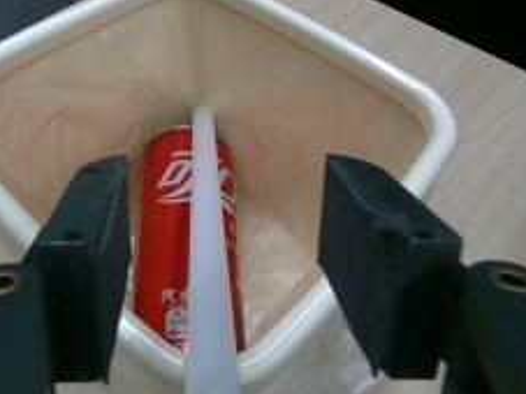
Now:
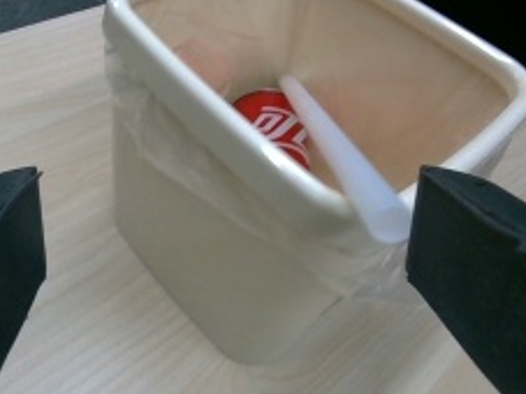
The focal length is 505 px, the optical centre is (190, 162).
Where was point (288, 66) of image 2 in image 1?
[200, 95]
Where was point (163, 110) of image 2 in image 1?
[0, 239]
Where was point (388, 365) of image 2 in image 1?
out of view
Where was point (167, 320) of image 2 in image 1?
out of view
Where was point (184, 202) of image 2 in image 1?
hidden
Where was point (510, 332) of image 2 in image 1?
on the gripper
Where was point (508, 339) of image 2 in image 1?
on the gripper
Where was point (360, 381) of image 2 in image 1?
out of view
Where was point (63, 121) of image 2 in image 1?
out of view
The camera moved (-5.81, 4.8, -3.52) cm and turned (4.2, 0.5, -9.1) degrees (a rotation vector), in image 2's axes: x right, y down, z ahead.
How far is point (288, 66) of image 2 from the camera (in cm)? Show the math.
Same point in image 1: (200, 95)
Lens distortion: small
With the camera's turn undone = (200, 95) rotated by (-4.2, -0.5, 9.1) degrees = (203, 134)
Parallax in x = 203 - 288 = -85 px
Pixels from centre = 203 - 190 = 13 px
Depth = (focal length · move right - pixels from centre · move ahead) / parallax = (505 · (-5.81) - 13 · (-3.52)) / (-85) = (-2934.05 - (-45.76)) / (-85) = -2888.29 / (-85) = 34.0 cm
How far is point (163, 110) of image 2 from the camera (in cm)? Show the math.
Same point in image 1: (0, 239)
Lens distortion: small
With the camera's turn undone = (0, 239) rotated by (-4.2, -0.5, 9.1) degrees = (-20, 245)
Parallax in x = -20 - 163 = -183 px
Pixels from centre = -20 - 190 = -210 px
Depth = (focal length · move right - pixels from centre · move ahead) / parallax = (505 · (-5.81) - (-210) · (-3.52)) / (-183) = (-2934.05 - 739.2) / (-183) = -3673.25 / (-183) = 20.1 cm
